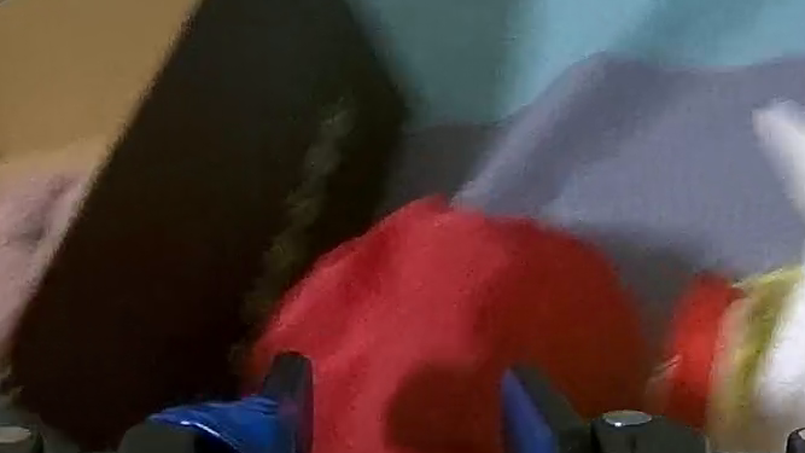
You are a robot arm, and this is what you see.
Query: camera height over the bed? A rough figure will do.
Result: Approximately 21 cm
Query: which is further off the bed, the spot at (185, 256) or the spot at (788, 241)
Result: The spot at (185, 256)
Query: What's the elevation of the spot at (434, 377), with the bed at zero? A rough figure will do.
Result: Approximately 7 cm
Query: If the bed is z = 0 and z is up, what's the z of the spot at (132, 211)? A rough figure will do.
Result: Approximately 9 cm
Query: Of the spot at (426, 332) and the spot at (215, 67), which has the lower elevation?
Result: The spot at (426, 332)
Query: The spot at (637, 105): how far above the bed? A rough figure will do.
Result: Approximately 0 cm
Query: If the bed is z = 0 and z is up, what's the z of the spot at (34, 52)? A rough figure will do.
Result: Approximately 6 cm
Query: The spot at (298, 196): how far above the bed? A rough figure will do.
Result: Approximately 4 cm
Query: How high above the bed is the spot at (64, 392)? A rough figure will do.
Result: Approximately 9 cm
